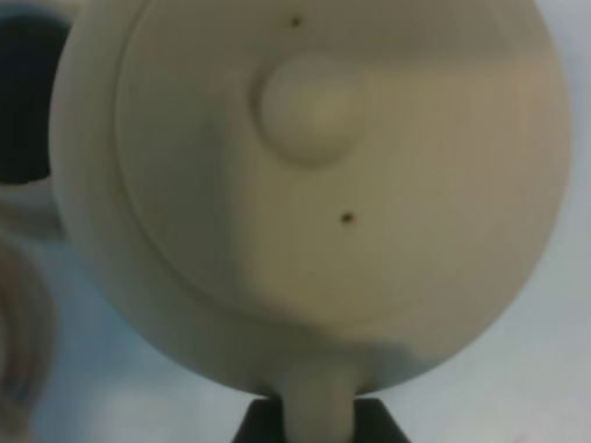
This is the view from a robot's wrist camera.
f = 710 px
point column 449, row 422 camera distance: 9 inches.
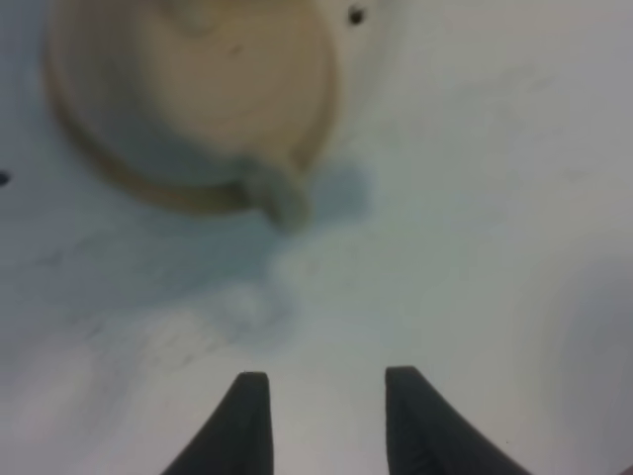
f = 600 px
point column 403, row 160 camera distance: 10 inches.
